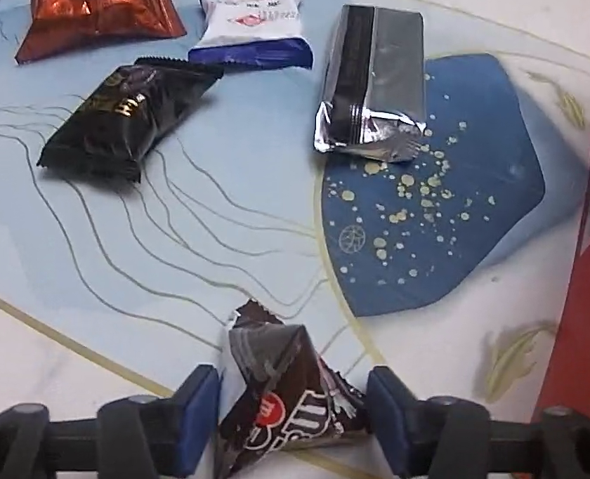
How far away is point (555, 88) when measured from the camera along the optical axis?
271mm

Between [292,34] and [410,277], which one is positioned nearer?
[410,277]

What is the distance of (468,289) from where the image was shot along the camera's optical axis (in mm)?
195

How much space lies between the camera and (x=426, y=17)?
30.6 cm

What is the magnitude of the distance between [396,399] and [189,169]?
0.152 m

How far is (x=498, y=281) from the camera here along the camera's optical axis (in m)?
0.197

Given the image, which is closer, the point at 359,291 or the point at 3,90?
the point at 359,291

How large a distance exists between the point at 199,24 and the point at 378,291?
0.670ft

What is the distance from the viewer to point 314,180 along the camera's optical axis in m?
0.225

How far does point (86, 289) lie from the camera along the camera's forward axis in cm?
19.3

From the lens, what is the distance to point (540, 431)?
82 millimetres

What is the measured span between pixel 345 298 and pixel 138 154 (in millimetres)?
101

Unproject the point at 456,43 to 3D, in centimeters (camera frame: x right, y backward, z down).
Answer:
(9.7, -29.1, -11.9)

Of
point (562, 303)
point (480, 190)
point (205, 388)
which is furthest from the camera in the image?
point (480, 190)

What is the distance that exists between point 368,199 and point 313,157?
3.3 centimetres

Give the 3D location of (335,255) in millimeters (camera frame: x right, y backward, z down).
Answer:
(16, -204, 6)

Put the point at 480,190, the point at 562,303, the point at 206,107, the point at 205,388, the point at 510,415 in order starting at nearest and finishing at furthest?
the point at 205,388 < the point at 510,415 < the point at 562,303 < the point at 480,190 < the point at 206,107

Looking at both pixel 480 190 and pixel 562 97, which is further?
pixel 562 97

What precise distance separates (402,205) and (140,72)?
0.133 m

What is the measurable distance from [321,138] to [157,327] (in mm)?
106

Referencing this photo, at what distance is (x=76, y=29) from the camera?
26.9 cm

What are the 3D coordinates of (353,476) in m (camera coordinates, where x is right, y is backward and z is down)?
(0.019, -0.155, 0.076)

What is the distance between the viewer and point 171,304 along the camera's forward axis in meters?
0.190
